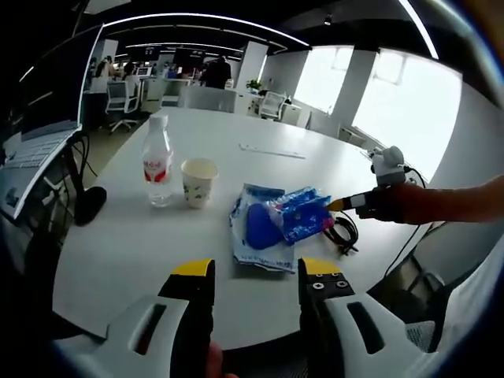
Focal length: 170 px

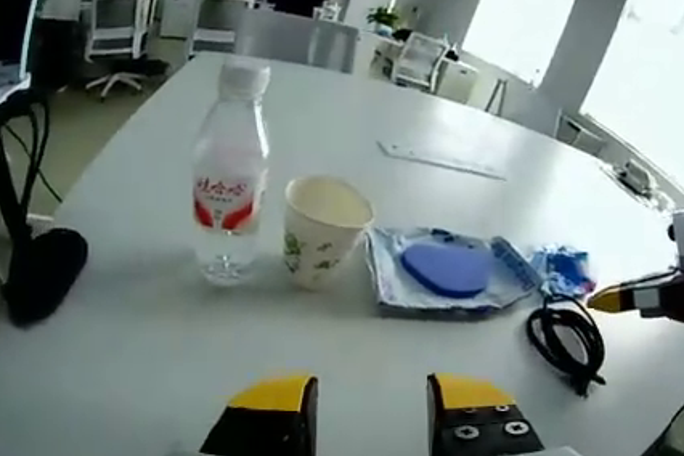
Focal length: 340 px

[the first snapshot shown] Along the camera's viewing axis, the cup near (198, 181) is 27.3 centimetres out.
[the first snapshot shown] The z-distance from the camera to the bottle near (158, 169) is 23.9 centimetres.
